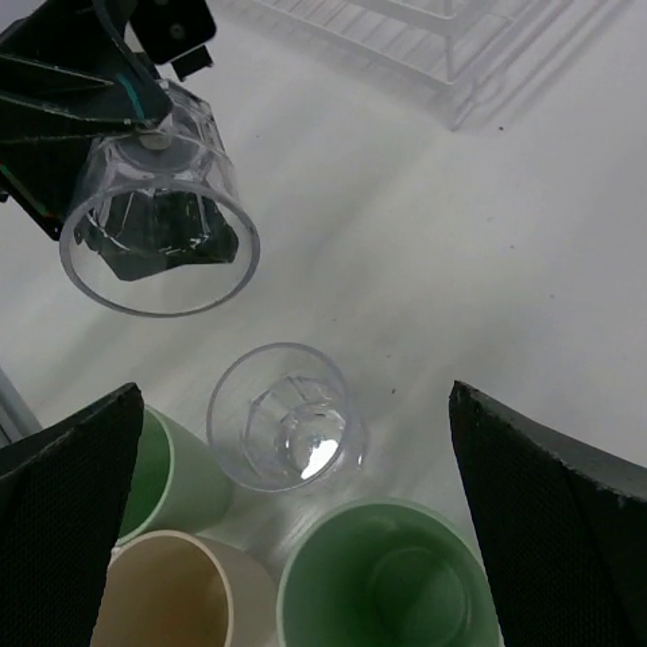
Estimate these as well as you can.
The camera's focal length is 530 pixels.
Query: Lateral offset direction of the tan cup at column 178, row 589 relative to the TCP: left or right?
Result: Left
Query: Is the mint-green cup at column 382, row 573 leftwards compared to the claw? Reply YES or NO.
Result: NO
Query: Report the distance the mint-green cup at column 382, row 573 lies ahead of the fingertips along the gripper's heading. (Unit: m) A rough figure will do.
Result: 0.01 m
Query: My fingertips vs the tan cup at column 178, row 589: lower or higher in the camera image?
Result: Higher
